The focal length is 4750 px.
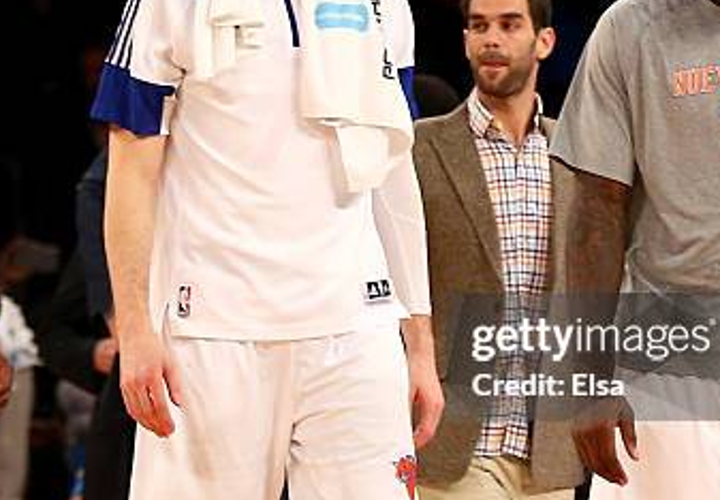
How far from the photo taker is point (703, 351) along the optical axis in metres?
9.66

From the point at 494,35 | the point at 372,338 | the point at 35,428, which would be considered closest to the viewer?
the point at 372,338

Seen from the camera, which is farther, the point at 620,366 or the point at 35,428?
the point at 35,428

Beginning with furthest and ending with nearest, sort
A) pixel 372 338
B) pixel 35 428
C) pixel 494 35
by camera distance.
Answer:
pixel 35 428 > pixel 494 35 > pixel 372 338

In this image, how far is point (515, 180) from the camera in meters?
12.2

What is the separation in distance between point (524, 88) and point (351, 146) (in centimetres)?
280

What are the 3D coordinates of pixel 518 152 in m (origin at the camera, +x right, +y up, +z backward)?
(0.41, 0.25, -12.26)

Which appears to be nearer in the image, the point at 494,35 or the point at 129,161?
the point at 129,161

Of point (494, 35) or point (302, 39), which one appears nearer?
point (302, 39)

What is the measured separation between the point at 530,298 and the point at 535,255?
0.38 ft

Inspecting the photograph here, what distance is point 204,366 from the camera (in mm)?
9524

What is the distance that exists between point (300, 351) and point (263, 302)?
12 cm

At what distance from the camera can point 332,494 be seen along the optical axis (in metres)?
9.36

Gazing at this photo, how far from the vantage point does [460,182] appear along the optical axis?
12.1m

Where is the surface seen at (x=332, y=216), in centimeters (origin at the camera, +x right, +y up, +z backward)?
(-6, 7, -966)

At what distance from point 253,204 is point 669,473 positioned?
1.03 metres

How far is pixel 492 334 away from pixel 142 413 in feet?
8.95

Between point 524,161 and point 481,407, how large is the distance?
69cm

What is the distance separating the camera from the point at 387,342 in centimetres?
960

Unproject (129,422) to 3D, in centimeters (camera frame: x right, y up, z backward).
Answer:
(-64, -48, -1320)

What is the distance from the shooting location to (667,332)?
9.73 m

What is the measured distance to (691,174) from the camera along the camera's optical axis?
9.76 metres

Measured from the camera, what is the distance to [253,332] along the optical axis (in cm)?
949
